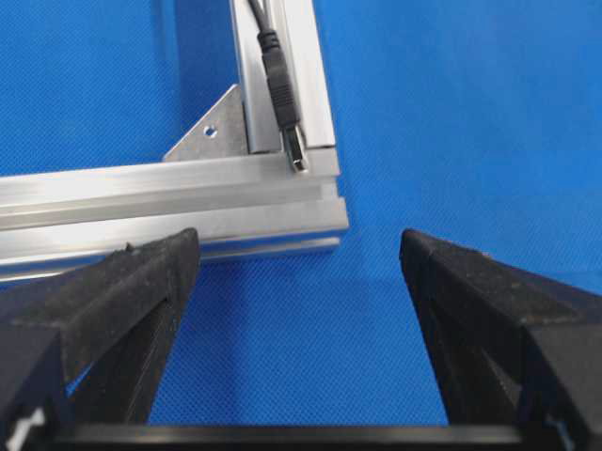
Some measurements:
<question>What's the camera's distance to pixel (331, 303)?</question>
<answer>22.0 cm</answer>
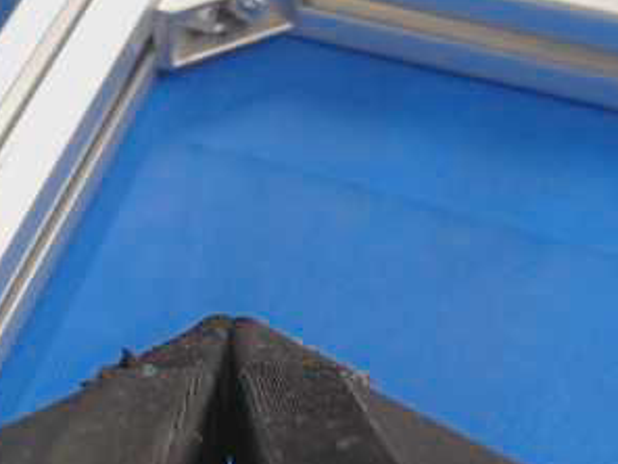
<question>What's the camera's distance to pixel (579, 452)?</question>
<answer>27.5 cm</answer>
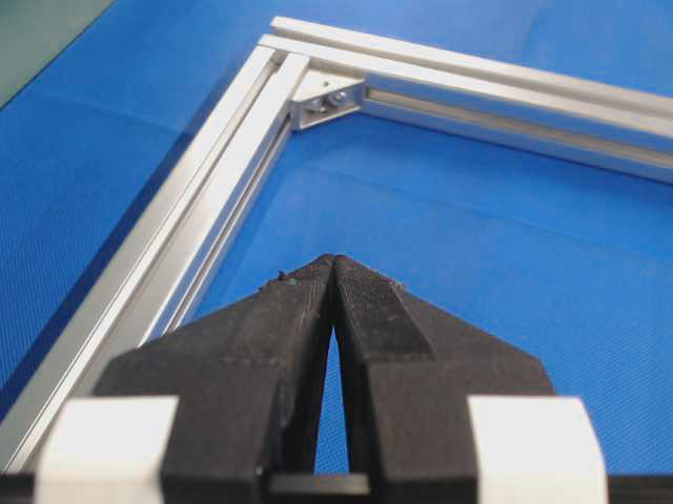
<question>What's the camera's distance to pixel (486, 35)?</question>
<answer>40.2 cm</answer>
